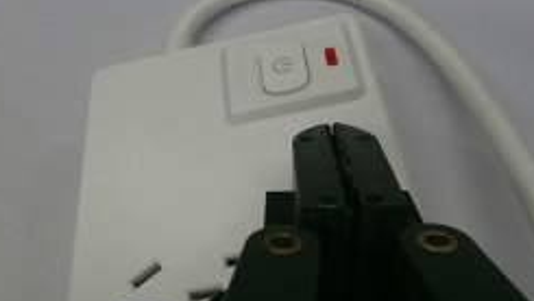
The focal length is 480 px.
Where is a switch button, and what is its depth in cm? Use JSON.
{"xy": [284, 66], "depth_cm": 13.4}
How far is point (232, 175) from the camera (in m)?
0.12
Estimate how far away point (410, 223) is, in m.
0.08
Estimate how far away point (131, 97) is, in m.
0.14
